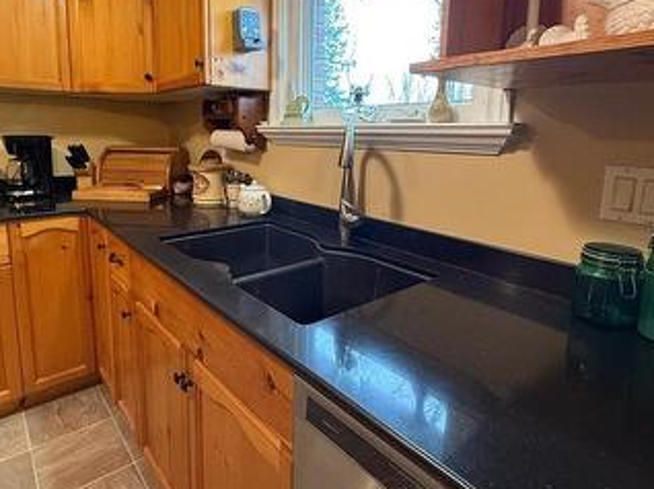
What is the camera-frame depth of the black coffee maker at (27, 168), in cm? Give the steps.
Edge pixels: (27, 134), (27, 200)
Actual size across the line of sight ≈ 29.7 cm
Size in the image = 200 − 134 = 66 px
Focal length ≈ 430 px
Depth = focal length × actual size / size in the image = 430 × 29.7 / 66 = 193.5 cm
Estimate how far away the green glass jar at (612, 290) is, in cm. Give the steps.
Edge pixels: (609, 242), (609, 327)
Actual size across the line of sight ≈ 15.3 cm
Size in the image = 327 − 242 = 85 px
Depth = focal length × actual size / size in the image = 430 × 15.3 / 85 = 77.4 cm
